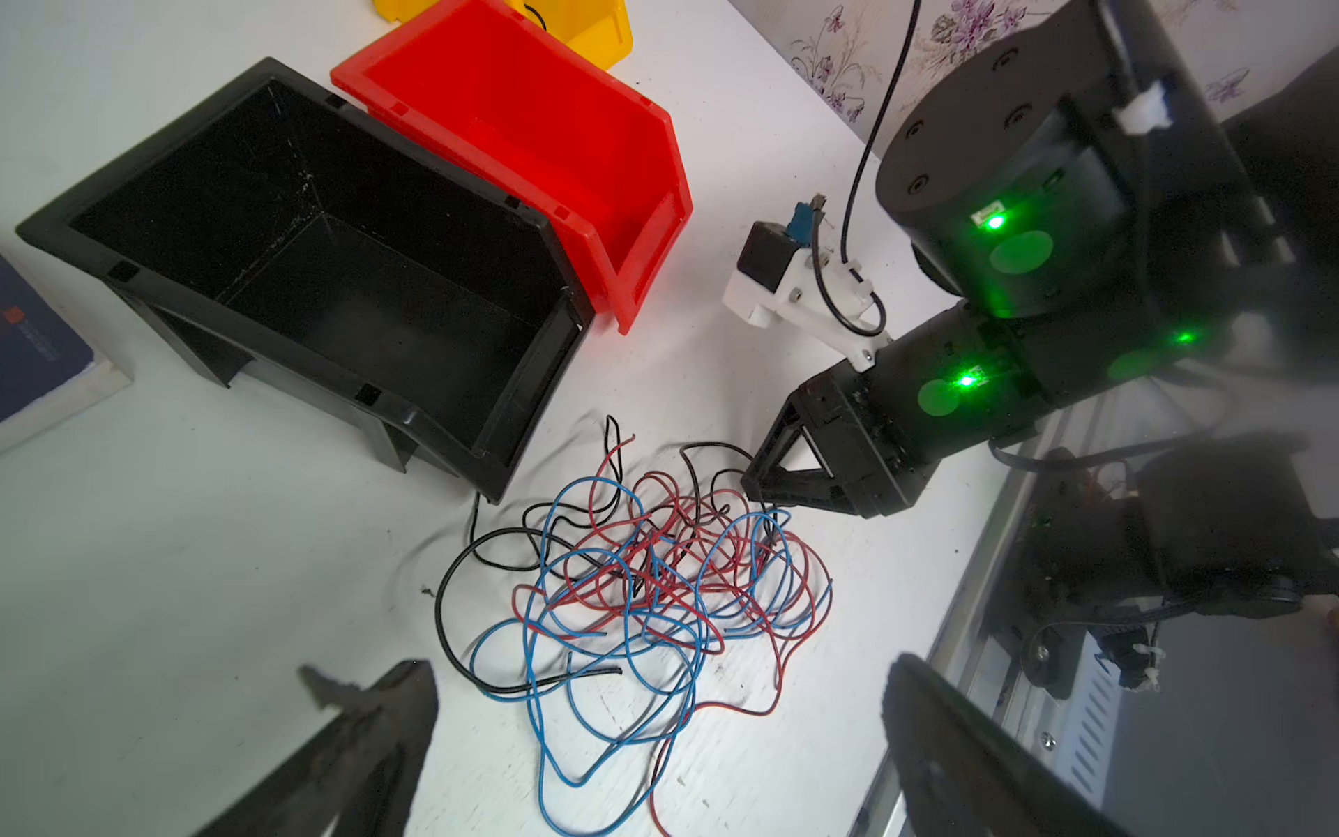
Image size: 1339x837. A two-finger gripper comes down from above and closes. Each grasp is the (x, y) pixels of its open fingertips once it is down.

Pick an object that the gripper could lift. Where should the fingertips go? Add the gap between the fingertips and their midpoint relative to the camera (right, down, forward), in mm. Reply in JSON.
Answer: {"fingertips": [[456, 709], [545, 635]], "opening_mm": 46, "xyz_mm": [-74, 113, 220]}

